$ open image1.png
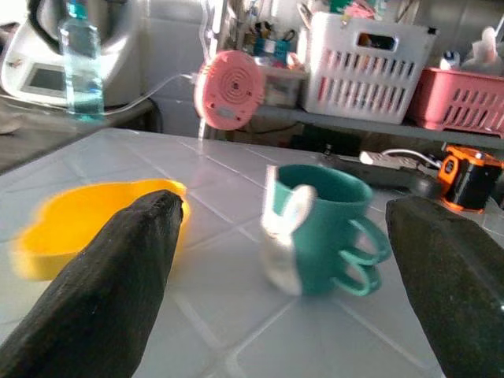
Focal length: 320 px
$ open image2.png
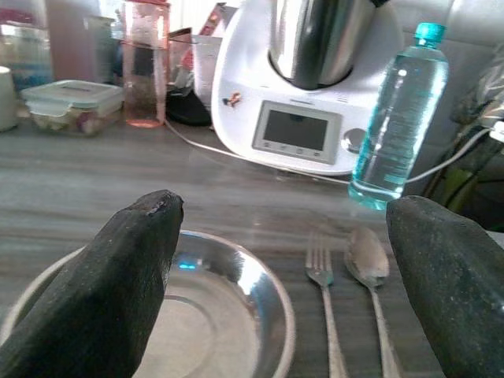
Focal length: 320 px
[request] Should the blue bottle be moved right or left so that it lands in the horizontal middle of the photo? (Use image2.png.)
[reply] Left.
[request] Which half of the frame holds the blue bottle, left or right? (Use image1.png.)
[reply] Left.
